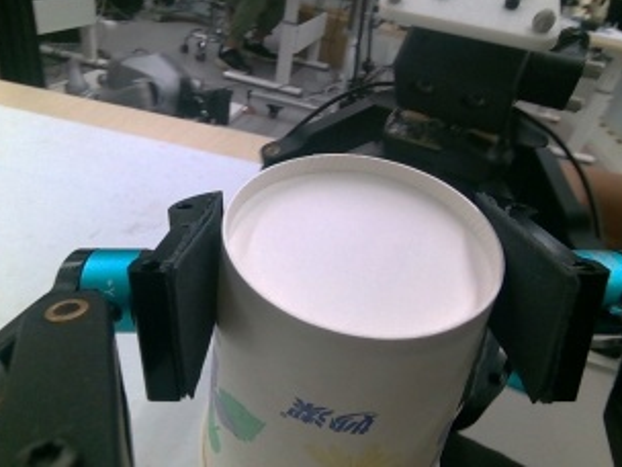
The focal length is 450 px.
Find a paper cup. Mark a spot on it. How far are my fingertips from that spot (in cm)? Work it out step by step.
Where the fingertips would meet: pixel (345, 250), depth: about 11.4 cm
Paper cup: pixel (363, 267), depth: about 8.6 cm
Ahead = object depth - fingertip depth = 8.6 - 11.4 = -2.8 cm
Right of the fingertips: about 0.1 cm
Down from the fingertips: about 0.1 cm
Distance = sqrt(ahead^2 + right^2 + down^2) = sqrt((-2.8)^2 + 0.1^2 + 0.1^2) = 2.8 cm
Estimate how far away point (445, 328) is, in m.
0.073
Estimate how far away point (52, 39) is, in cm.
244.3
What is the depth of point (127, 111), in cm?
58.0
